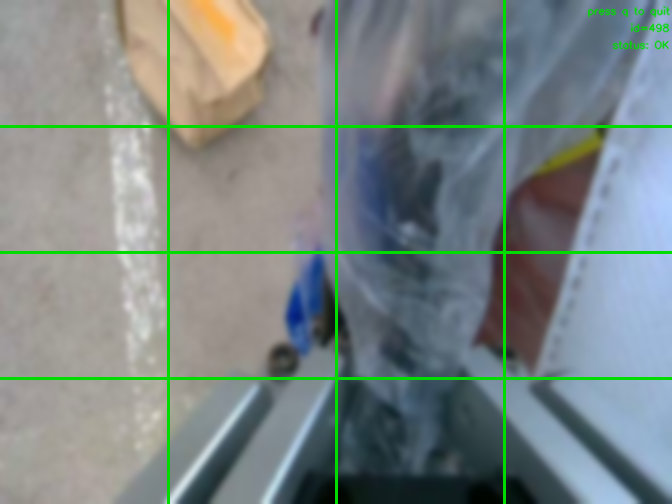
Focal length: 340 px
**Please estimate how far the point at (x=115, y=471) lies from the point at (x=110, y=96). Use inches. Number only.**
12

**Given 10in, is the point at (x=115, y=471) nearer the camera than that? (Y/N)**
N

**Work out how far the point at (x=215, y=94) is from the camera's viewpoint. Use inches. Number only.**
13

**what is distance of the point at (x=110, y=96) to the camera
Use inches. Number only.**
15

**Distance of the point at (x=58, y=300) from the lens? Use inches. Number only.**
14

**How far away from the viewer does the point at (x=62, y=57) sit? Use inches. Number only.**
14

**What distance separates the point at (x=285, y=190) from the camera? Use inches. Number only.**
17

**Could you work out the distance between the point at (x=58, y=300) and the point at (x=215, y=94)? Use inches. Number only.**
9

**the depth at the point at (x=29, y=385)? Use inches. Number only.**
14

